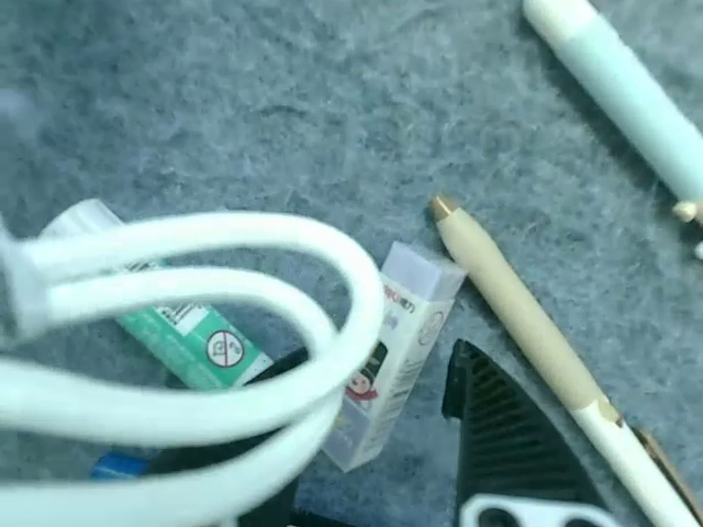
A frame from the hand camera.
[request] the depth at the eraser @ (394, 351)? Tell me briefly.
[reply] Somewhere near 12.1 cm.
[request] Please tell me the depth of the pale pen @ (615, 77) as seen from the camera. Tell me briefly.
[reply] Maybe 11.3 cm.
[request] Work out how far point (347, 25) is from the camera's viewpoint. Tell me briefly.
[reply] Its depth is about 12.2 cm.
[request] What depth does the camera see point (338, 482) at? Tell me briefly.
[reply] The camera is 15.2 cm from point (338, 482).
